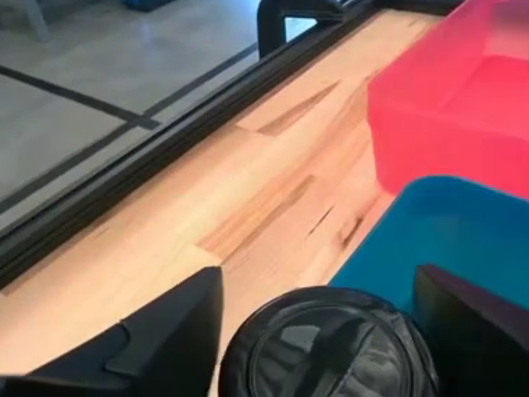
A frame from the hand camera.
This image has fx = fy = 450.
Operator: How far away from the viewer does the lid sit?
Robot: about 85 mm
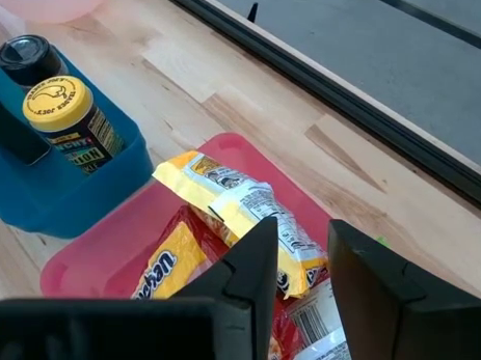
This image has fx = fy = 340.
Operator: How far away from the viewer does the yellow-and-white packet at (242, 205) sit?
Robot: about 199 mm
